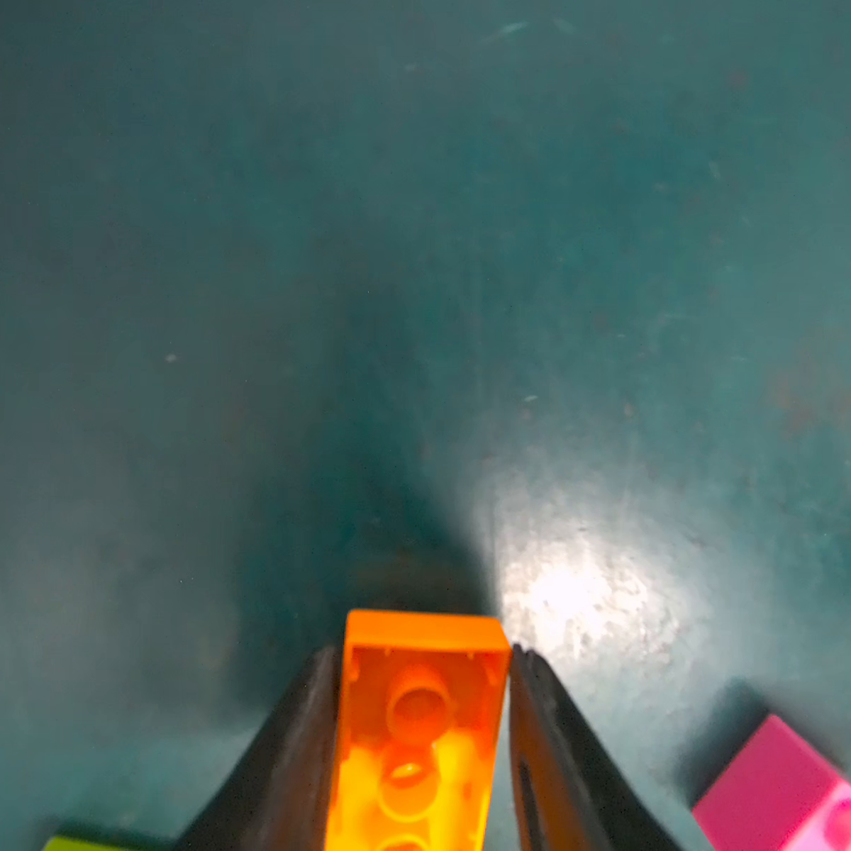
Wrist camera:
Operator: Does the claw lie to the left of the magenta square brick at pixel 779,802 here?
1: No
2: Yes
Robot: 2
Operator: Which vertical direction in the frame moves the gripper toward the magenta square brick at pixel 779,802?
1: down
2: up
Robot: 1
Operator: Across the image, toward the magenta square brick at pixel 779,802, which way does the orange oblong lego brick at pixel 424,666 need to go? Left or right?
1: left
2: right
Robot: 2
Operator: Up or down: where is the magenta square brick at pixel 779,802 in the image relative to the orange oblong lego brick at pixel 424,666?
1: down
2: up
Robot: 1
